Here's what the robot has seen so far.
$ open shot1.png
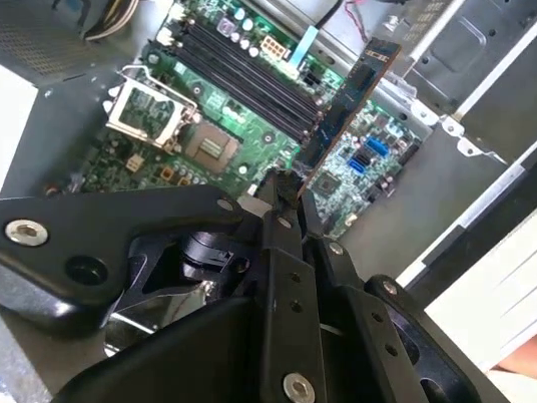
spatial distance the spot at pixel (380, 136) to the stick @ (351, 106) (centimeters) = 23.4
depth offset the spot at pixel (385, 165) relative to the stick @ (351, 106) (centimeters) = 23.2
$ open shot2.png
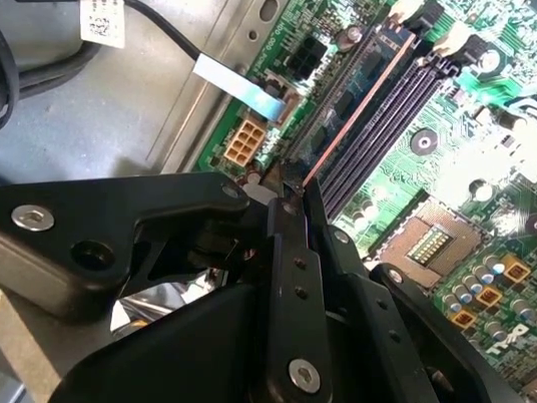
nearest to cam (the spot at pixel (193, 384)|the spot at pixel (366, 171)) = spot at pixel (193, 384)
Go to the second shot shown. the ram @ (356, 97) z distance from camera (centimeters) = 16.2
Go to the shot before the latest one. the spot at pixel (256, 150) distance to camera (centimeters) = 37.2
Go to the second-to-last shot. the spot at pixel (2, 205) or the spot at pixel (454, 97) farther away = spot at pixel (454, 97)
